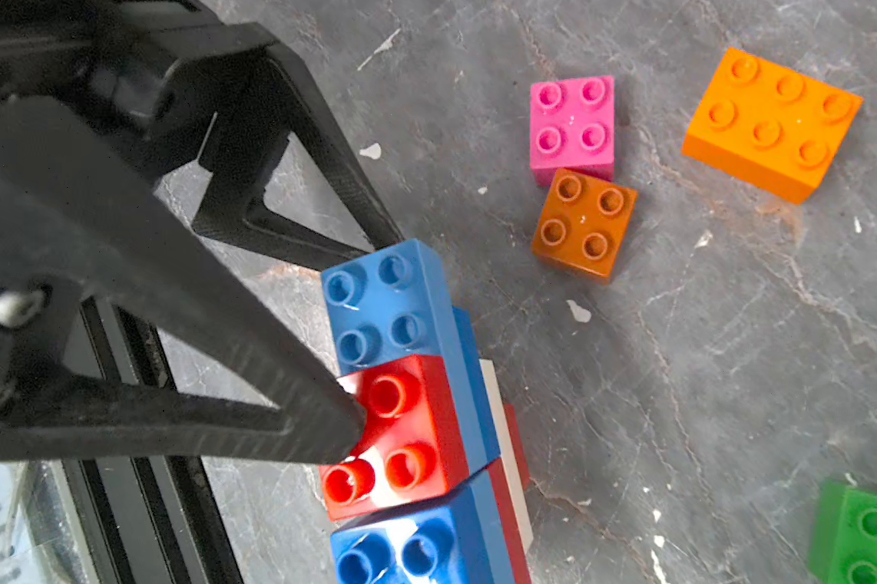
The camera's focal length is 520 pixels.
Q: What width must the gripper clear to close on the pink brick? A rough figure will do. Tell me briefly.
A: The breadth of the pink brick is about 32 mm.
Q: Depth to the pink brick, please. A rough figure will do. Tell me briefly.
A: From the viewpoint of this photo, the pink brick is 195 mm away.
